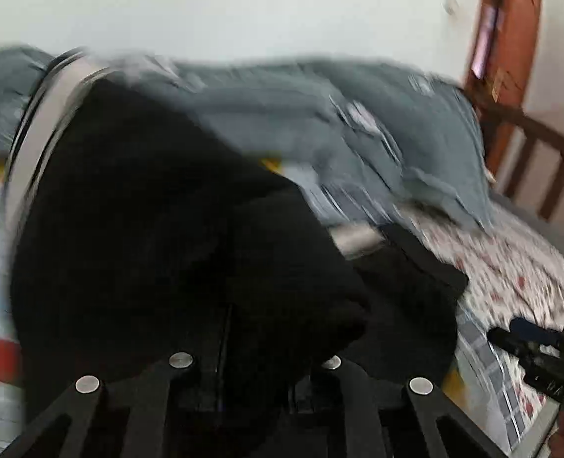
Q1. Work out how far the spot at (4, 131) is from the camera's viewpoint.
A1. approx. 0.325 m

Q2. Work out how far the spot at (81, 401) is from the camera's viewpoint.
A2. approx. 0.054 m

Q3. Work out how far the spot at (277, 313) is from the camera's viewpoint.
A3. approx. 0.079 m

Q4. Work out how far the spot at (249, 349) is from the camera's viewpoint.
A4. approx. 0.080 m

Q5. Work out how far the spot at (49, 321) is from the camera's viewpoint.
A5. approx. 0.135 m

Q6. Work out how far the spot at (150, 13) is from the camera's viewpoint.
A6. approx. 0.535 m

